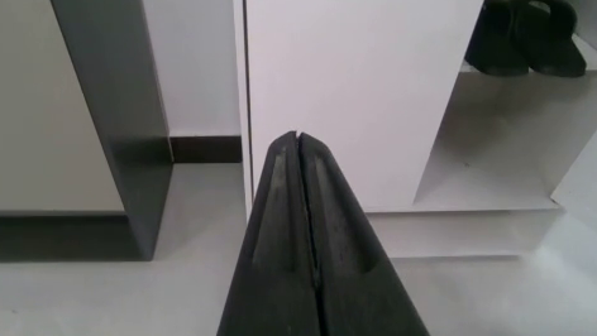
Please tell me whether the spot at (271, 28) or the spot at (529, 240) is farther from the camera. the spot at (529, 240)
For this image, determine the depth of the spot at (535, 278). 76.3 centimeters
Does the spot at (51, 322) or the spot at (450, 30) sit farther from the camera? the spot at (51, 322)
Would you say the spot at (459, 20) or the spot at (168, 269) is farther from the camera? the spot at (168, 269)
Distance between the spot at (459, 20) and the spot at (450, 30) please 1.3 centimeters
